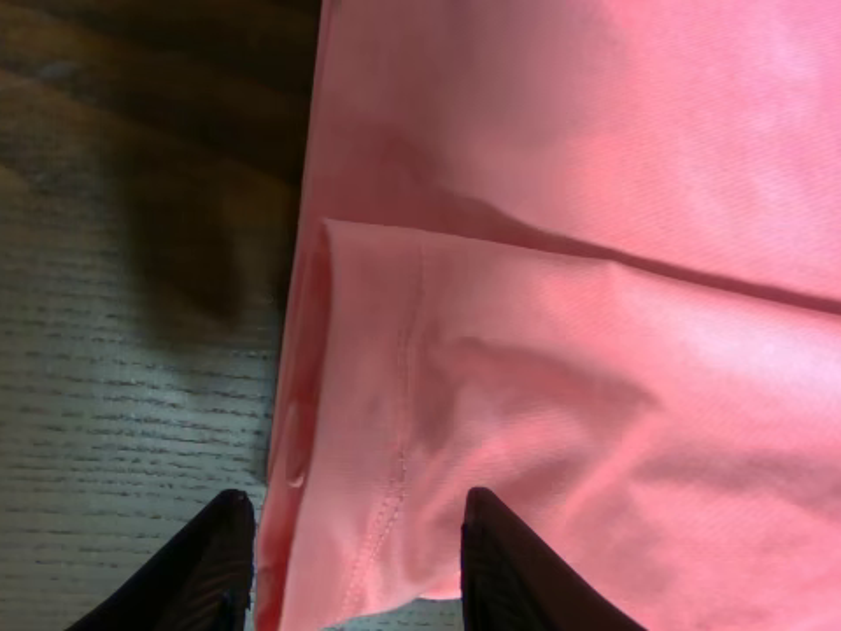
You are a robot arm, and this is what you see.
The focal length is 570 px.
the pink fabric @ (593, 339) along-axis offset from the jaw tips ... 5 cm
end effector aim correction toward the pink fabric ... right: 6 cm; up: 1 cm
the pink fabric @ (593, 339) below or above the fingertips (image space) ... above
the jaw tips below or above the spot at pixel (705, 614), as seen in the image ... above
